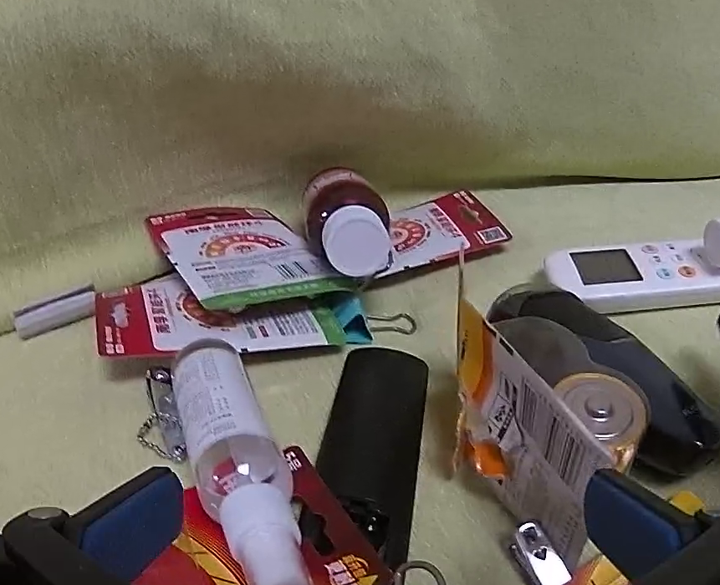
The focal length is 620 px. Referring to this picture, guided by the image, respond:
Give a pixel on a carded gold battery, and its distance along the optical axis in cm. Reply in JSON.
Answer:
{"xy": [602, 419], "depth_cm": 17.9}

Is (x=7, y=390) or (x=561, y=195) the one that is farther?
(x=561, y=195)

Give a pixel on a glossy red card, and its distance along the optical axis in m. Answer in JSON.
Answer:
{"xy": [324, 562], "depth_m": 0.173}

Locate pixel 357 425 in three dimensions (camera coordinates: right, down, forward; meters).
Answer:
(-0.001, 0.051, 0.238)

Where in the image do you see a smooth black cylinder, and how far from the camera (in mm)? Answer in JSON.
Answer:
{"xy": [374, 419], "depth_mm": 240}

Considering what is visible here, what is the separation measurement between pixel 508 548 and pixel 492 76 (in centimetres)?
27.7

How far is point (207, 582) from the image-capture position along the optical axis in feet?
0.540

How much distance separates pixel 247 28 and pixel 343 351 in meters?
0.176

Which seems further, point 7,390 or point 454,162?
point 454,162

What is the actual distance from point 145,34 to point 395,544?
26.5 cm

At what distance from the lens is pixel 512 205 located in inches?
15.56

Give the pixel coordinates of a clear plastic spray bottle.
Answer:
[233,443]

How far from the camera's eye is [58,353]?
27.7 cm

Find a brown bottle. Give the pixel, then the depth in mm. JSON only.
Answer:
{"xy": [345, 218], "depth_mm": 296}

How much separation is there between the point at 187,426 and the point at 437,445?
9.8 cm

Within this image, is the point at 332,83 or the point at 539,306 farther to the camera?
the point at 332,83

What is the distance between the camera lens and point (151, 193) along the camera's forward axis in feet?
1.115

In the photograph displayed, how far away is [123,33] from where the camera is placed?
285 mm

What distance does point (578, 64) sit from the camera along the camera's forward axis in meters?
0.368

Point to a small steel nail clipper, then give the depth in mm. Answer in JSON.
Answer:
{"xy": [538, 556], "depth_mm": 195}

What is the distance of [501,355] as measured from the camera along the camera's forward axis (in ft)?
0.651

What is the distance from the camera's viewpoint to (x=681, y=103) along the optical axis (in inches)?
15.51

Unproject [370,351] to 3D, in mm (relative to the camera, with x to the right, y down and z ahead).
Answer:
(4, 26, 280)
